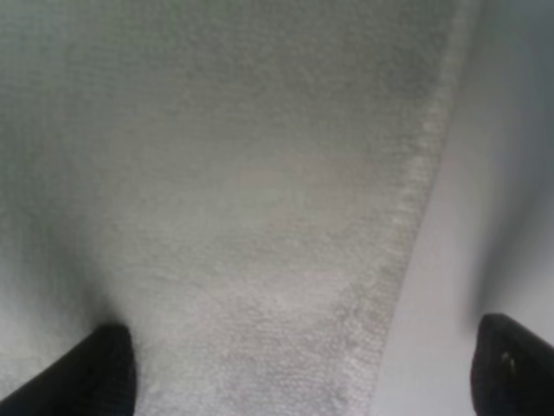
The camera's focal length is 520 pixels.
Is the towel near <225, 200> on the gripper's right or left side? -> left
